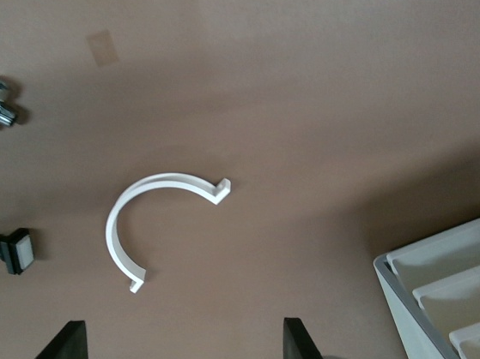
Input: Relative to where the hand is now, is the white curved strip left or right?
(A) right
(B) left
Output: B
Input: Report the distance the white curved strip lies ahead of the fingertips along the gripper's heading.
(A) 227 mm
(B) 451 mm
Output: A
Input: How much higher or lower than the tool line is the white curved strip, as seen by the wrist camera?
(A) up: 64 mm
(B) down: 64 mm
Output: A
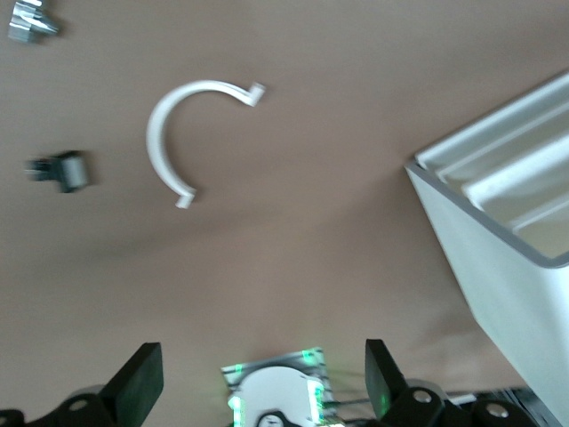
Input: Relative to where the hand is now, is the white curved strip left or right?
(A) left
(B) right
Output: A
Input: Report the distance the white curved strip lies ahead of the fingertips along the gripper's heading.
(A) 143 mm
(B) 285 mm
Output: B
Input: How much higher or lower than the tool line is the white curved strip, as seen by the wrist camera?
(A) up: 187 mm
(B) down: 187 mm
Output: A
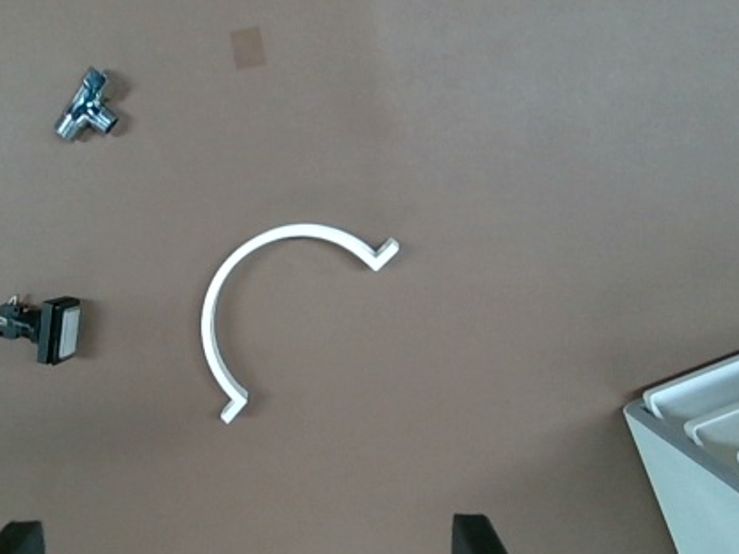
Input: Relative to where the hand is now, is the white curved strip seen at (374, 259) left or right?
(A) right
(B) left
Output: A
Input: Report the distance the white curved strip seen at (374, 259) lies ahead of the fingertips along the gripper's heading.
(A) 378 mm
(B) 171 mm
(C) 562 mm
(D) 255 mm
Output: A
Input: How much higher or lower than the tool line is the white curved strip seen at (374, 259), as seen by the wrist camera?
(A) up: 39 mm
(B) down: 39 mm
Output: A
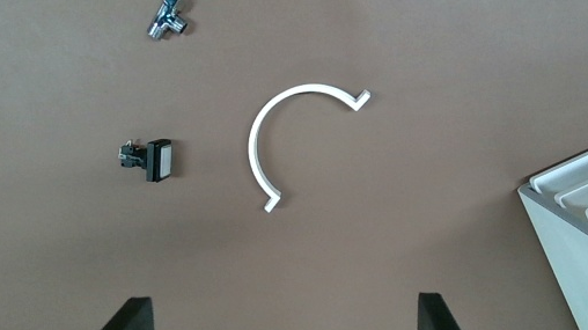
Input: Report the distance the white curved strip lies ahead of the fingertips along the gripper's heading.
(A) 578 mm
(B) 407 mm
(C) 1167 mm
(D) 821 mm
Output: B
Input: How much higher or lower than the tool line is the white curved strip, as seen by the wrist camera?
(A) up: 85 mm
(B) down: 85 mm
Output: A
